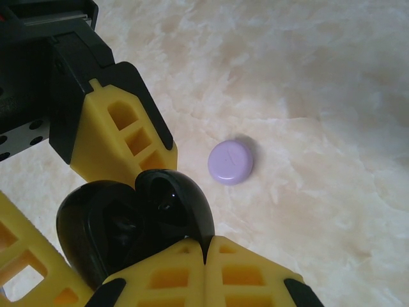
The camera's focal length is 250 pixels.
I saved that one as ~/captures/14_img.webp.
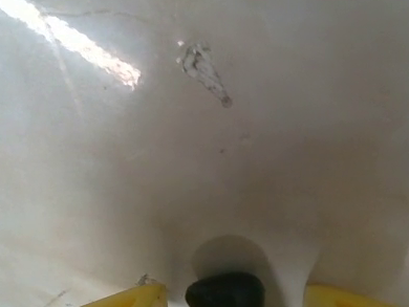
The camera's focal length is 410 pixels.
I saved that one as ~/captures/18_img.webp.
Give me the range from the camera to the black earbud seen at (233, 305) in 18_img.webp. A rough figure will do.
8 centimetres

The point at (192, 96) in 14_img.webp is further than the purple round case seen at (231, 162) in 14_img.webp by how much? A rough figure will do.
7 centimetres

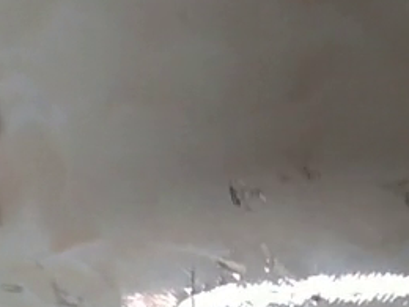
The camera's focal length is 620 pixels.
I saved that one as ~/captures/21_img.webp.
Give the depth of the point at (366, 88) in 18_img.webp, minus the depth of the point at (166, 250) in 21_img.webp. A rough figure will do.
-8 centimetres

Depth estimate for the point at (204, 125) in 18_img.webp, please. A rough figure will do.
7 centimetres

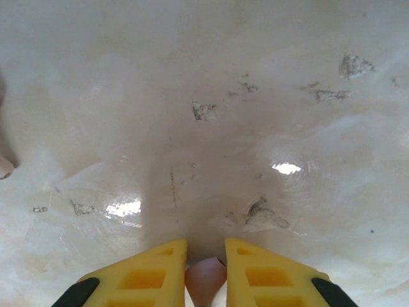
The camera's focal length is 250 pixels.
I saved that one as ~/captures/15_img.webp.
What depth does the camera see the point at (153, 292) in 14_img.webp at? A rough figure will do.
6 centimetres

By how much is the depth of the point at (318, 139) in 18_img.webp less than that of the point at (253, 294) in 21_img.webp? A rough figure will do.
7 centimetres

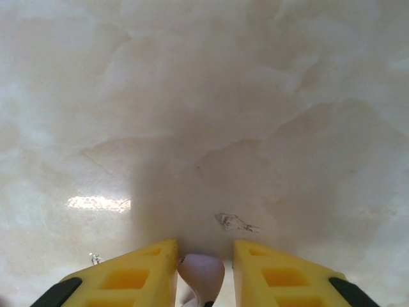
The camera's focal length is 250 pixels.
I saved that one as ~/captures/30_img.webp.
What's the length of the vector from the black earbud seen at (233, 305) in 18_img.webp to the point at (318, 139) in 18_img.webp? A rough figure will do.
4 centimetres

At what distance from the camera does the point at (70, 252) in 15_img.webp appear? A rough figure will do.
9 centimetres

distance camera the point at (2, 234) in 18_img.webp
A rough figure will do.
10 centimetres

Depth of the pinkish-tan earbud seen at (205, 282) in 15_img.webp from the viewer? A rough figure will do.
9 centimetres

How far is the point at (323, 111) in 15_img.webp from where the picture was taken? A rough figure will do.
8 centimetres

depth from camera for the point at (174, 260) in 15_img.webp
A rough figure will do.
7 centimetres

